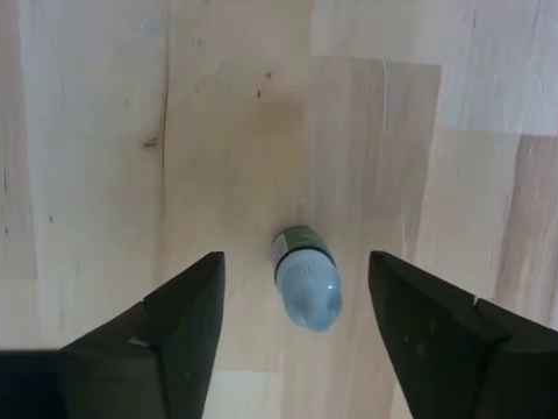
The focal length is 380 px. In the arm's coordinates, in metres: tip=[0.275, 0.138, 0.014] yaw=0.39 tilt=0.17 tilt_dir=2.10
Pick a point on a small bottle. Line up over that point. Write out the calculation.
Small bottle: at (308, 277)
Going straight down, the gripper lands at: (305, 271)
Error right in the picture ≈ -0.001 m
Error up in the picture ≈ 0.003 m
Picture right, in the arm's axes = (cos(yaw), sin(yaw)) = (cos(0.39), sin(0.39)) = (0.925, 0.380)
Picture up, in the arm's axes = (-sin(yaw), cos(yaw)) = (-0.380, 0.925)
Move = error right × picture right + error up × picture up = -0.001 × (0.925, 0.380) + 0.003 × (-0.380, 0.925) = (-0.002, 0.002) m
New position = tip + move = (0.275, 0.138) + (-0.002, 0.002) = (0.273, 0.140) m
Length of the move = √((-0.002)² + 0.002²) = 0.003 m
Already lined up (within 0.02 m)? 0.003 < 0.02, so yes
